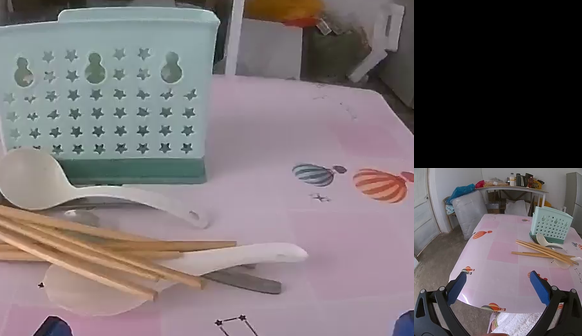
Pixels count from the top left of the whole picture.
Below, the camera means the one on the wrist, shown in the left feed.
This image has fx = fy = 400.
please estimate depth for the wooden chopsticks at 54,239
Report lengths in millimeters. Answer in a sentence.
The wooden chopsticks at 54,239 sit about 249 mm away.

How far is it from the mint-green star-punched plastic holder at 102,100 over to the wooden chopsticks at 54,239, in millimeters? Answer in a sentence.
I get 118 mm.

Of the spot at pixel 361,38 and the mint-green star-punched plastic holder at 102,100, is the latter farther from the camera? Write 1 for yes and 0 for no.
0

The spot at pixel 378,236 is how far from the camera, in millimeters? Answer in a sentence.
It's about 310 mm away.

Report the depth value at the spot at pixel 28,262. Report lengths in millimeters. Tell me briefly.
Somewhere near 256 mm.

